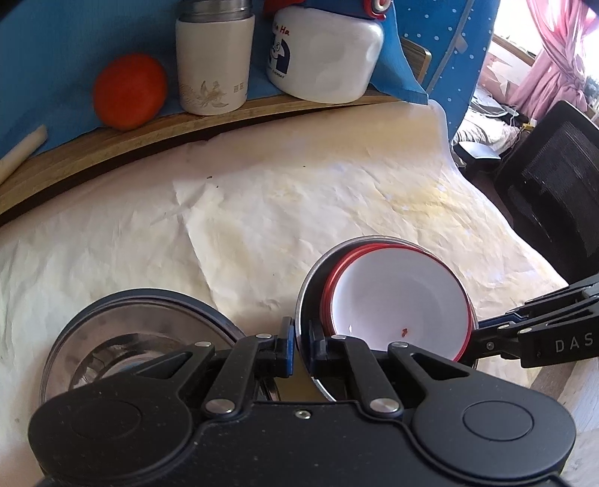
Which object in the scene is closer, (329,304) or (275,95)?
(329,304)

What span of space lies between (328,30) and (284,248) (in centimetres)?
19.9

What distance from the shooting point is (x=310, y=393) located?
0.550 feet

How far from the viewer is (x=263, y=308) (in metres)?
0.202

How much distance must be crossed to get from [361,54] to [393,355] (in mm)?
252

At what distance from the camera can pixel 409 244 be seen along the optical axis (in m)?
0.181

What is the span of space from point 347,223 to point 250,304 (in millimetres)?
118

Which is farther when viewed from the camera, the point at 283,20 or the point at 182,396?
the point at 283,20

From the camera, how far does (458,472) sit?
0.114 feet

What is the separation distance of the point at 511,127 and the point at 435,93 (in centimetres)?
169.2

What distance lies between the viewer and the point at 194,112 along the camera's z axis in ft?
0.706

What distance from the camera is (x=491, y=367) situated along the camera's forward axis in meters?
0.193

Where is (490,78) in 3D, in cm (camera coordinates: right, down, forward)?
(164.0, -155.8, 163.6)

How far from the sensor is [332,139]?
30.1cm

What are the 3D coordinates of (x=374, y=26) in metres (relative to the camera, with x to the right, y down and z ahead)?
(0.067, -0.212, 0.185)

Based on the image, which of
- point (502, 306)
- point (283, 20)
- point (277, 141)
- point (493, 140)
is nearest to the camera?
point (283, 20)

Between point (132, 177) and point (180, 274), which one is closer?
point (180, 274)

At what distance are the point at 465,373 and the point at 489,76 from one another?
274.6cm

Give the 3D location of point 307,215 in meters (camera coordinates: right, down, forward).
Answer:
(0.005, -0.039, 0.256)

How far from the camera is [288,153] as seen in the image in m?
0.293

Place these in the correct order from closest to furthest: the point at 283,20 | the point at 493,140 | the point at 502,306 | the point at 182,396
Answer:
the point at 182,396 < the point at 283,20 < the point at 502,306 < the point at 493,140

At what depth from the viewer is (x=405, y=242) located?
0.180m

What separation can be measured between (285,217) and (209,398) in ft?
0.668
